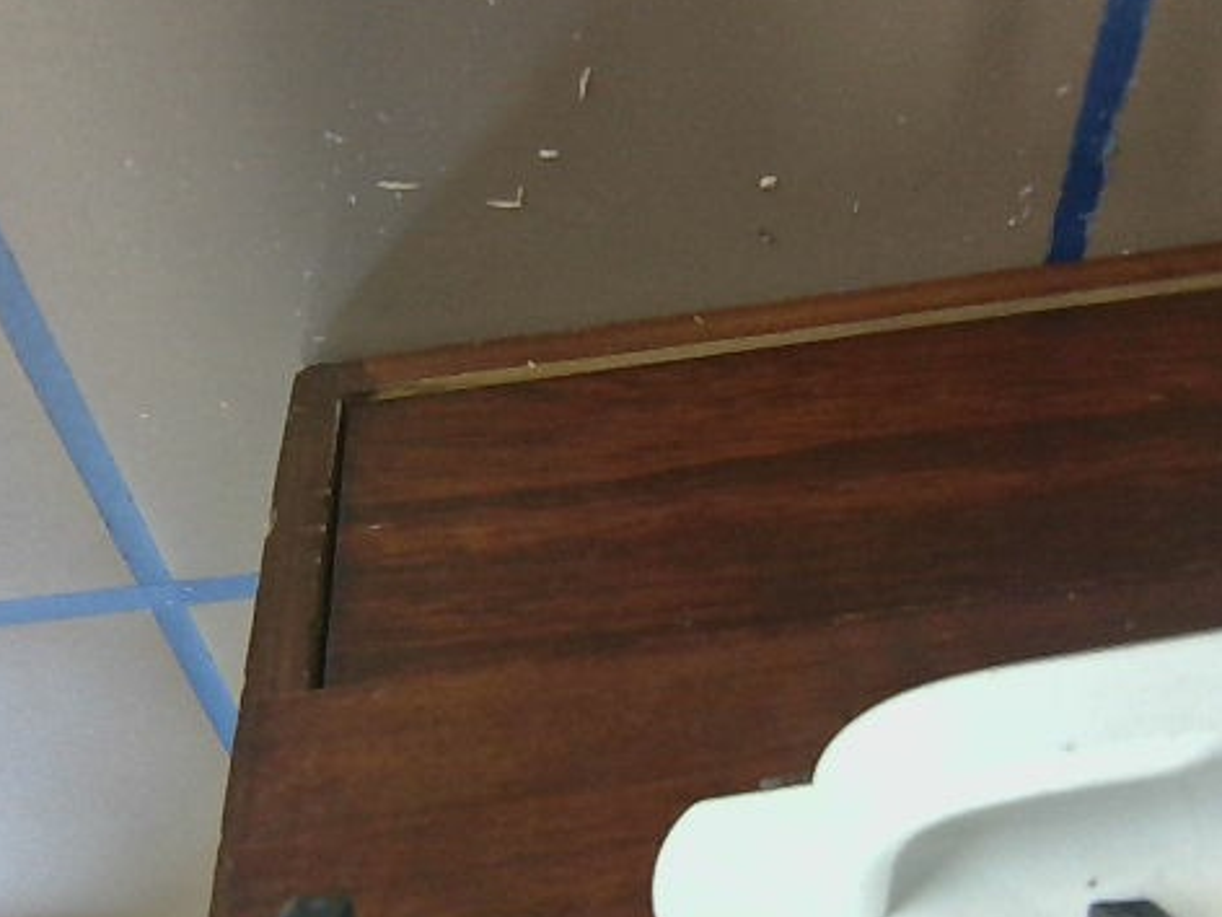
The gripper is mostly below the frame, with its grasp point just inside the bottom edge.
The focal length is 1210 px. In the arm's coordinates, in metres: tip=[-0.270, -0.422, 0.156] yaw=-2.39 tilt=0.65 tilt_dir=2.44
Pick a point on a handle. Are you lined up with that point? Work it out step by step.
Handle: pixel (1080, 814)
Going straight down, the gripper lands at: (622, 222)
Gap right in the picture ≈ 0.046 m
Gap up in the picture ≈ 0.010 m (measured parallel to the ground, though from here the point appears below the landing spot)
Picture right, in the arm's axes = (cos(yaw), sin(yaw)) = (cos(-2.39), sin(-2.39)) = (-0.731, -0.683)
Picture up, in the arm's axes = (-sin(yaw), cos(yaw)) = (0.683, -0.731)
Move = gap right × picture right + gap up × picture up = 0.046 × (-0.731, -0.683) + 0.010 × (0.683, -0.731) = (-0.027, -0.039) m
Target = tip + move = (-0.270, -0.422) + (-0.027, -0.039) = (-0.297, -0.461) m
Distance to move = √((-0.027)² + (-0.039)²) = 0.047 m
Lined up (within 0.02 m)? 0.047 ≥ 0.02, so no
